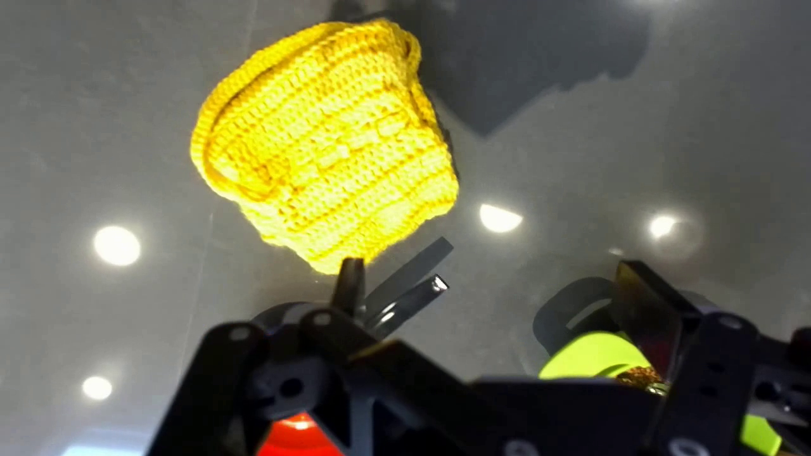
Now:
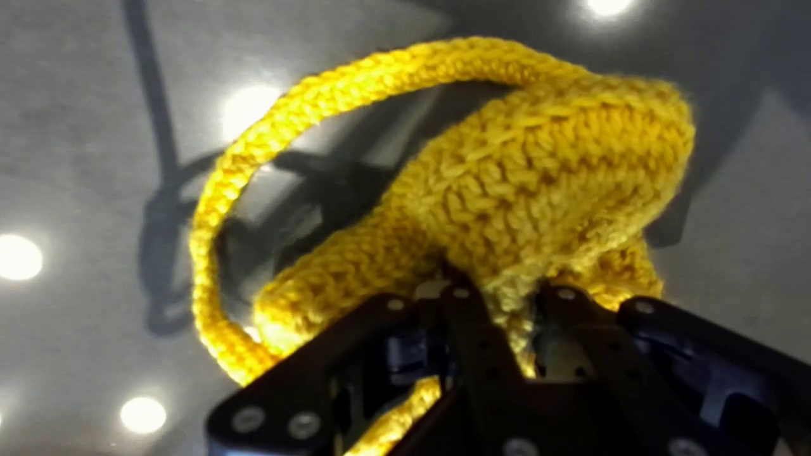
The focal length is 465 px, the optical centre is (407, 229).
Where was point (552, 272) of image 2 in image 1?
moved
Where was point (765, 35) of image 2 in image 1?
[651, 72]
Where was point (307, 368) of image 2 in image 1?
on the gripper
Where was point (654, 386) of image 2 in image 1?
on the gripper
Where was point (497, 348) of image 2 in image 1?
on the gripper
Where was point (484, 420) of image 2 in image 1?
on the gripper
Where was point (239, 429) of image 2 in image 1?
on the gripper
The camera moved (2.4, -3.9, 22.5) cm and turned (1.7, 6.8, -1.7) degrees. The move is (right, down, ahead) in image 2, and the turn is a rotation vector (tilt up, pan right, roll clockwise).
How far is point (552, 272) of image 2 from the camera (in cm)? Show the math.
Same point in image 1: it moved, so can't triangulate
Estimated depth ≈ 13.3 cm
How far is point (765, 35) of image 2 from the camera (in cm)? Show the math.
Same point in image 1: (651, 72)
Lens distortion: small
With the camera's turn undone = (651, 72) rotated by (-1.7, -6.8, 1.7) degrees = (587, 101)
Shift in x = 587 − 765 = -178 px
Pixels from centre = 587 − 407 = 180 px
Depth = (focal length × move right − pixels from centre × move ahead) / shift = (465 × 2.4 − 180 × 22.5) / (-178) = (1116 − 4050) / (-178) = -2934 / (-178) = 16.5 cm
